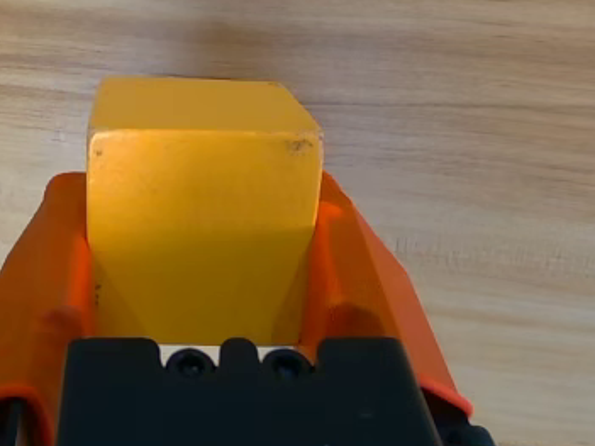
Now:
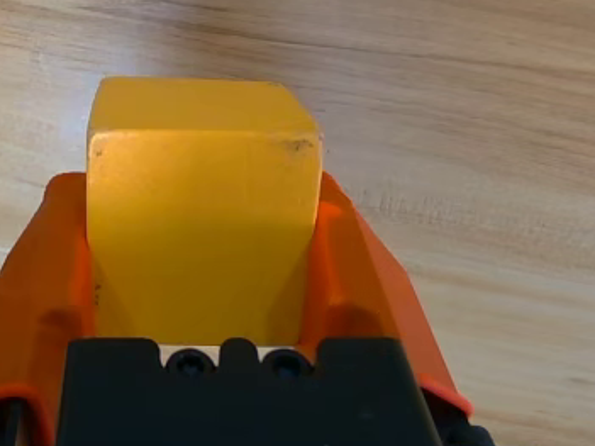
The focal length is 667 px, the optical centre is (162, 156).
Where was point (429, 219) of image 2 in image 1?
[445, 259]
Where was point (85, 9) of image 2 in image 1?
hidden
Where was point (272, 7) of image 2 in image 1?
[271, 72]
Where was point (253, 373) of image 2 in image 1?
on the gripper
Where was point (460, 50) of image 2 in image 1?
[455, 96]
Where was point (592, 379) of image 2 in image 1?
out of view
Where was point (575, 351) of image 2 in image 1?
out of view
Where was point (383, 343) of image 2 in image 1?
on the gripper
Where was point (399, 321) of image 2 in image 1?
on the gripper
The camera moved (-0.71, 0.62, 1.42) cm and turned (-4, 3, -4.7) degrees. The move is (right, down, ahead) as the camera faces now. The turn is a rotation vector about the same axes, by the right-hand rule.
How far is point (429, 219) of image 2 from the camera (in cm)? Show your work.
Same point in image 1: (445, 259)
Lens distortion: small
With the camera's turn undone = (445, 259) rotated by (4, -3, 4.7) degrees = (395, 231)
Parallax in x = 395 − 429 = -34 px
Pixels from centre = 395 − 162 = 233 px
Depth = (focal length × move right − pixels from centre × move ahead) / parallax = (667 × (-0.71) − 233 × 1.42) / (-34) = (-473.57 − 330.86) / (-34) = -804.43 / (-34) = 23.7 cm
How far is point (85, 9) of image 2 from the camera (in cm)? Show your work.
Same point in image 1: hidden, so can't triangulate
Depth ≈ 23.0 cm
